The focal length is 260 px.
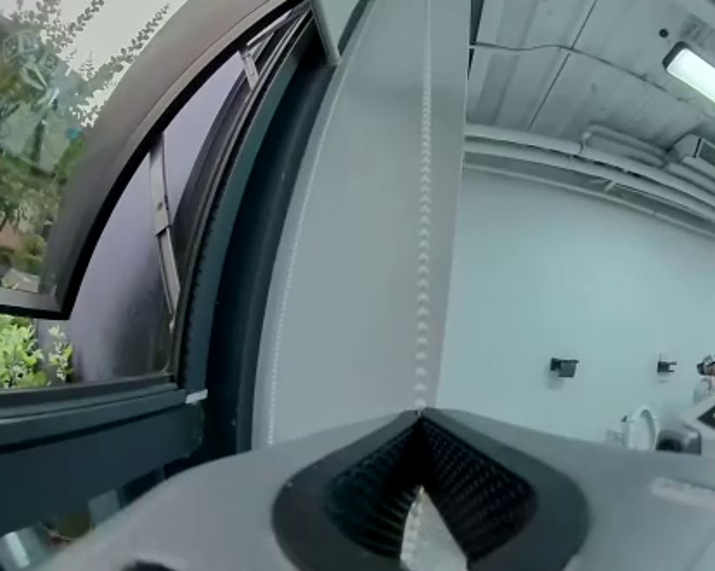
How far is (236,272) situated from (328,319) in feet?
0.411

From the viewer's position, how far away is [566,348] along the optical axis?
1.465 metres

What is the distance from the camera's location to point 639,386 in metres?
1.239

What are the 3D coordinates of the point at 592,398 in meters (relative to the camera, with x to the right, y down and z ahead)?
(1.688, 0.854, 1.339)

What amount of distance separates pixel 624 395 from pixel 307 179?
247.9 centimetres

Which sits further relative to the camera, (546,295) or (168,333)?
(546,295)

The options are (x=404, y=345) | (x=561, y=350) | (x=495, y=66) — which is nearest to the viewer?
(x=404, y=345)

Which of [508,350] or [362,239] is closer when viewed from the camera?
[362,239]

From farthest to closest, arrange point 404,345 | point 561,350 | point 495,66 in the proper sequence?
point 561,350, point 495,66, point 404,345

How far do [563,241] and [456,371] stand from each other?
4.281ft

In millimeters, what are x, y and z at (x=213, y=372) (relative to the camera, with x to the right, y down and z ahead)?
(-177, 104, 299)

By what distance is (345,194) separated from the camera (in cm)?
33.9

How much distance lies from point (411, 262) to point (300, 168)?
210 mm

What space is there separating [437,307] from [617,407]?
2275mm

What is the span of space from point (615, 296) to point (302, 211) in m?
2.332

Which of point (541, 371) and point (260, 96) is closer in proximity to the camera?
point (260, 96)

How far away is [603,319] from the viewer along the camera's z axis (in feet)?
4.684

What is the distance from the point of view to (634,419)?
3.418 feet

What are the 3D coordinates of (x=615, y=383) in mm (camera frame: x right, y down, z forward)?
(1909, 760, 1309)

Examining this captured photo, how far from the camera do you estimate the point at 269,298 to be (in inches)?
13.30

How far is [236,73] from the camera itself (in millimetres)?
380

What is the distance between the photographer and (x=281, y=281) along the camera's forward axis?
1.111 feet

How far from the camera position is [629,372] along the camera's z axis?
50.79 inches
